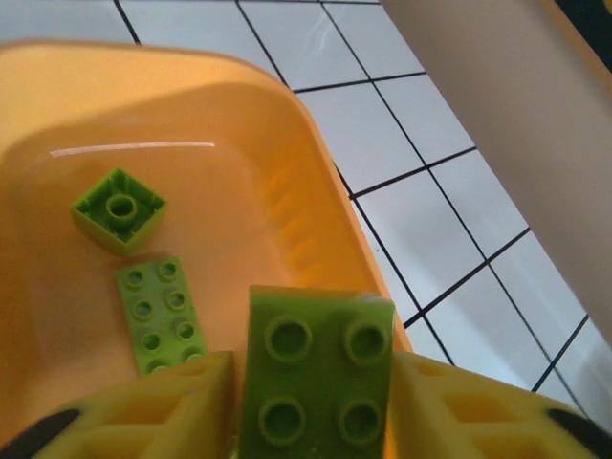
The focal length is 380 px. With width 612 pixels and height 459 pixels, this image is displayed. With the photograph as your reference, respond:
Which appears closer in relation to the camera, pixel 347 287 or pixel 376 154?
pixel 347 287

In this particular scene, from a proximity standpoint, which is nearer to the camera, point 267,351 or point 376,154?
point 267,351

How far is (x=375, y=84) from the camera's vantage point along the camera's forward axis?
0.365 meters

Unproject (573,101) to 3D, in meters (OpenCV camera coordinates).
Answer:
(0.274, -0.132, 0.382)

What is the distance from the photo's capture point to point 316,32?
1.167 feet

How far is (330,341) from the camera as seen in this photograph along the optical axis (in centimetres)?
7.9

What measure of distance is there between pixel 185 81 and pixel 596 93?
1.284 feet

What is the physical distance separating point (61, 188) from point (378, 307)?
18.5cm

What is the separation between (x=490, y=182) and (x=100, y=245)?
1.172 feet

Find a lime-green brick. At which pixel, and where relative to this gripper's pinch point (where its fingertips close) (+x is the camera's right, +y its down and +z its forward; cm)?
(316, 348), offset (0.1, -1.0, -1.5)

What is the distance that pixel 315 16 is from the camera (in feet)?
1.197

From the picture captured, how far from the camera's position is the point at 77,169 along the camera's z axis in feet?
0.659

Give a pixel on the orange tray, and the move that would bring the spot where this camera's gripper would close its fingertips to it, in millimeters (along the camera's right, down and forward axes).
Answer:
(239, 124), offset (-41, -99, 137)

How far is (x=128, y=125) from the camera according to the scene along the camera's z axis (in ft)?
0.679

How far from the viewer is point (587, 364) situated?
1.109ft

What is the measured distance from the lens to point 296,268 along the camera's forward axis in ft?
0.761

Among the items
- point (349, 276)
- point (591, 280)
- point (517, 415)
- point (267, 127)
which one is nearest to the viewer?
point (517, 415)

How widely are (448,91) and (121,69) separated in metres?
0.409

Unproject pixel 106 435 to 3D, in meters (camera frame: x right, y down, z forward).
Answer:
(-0.030, 0.031, 0.058)
